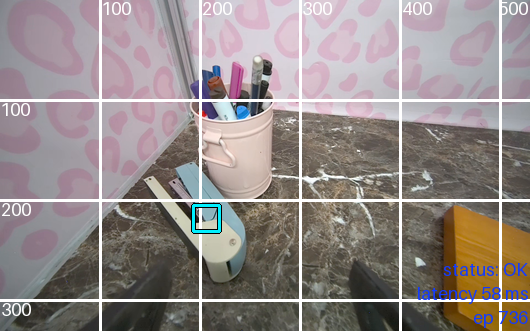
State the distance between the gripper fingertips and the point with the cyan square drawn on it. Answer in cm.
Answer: 11.2 cm.
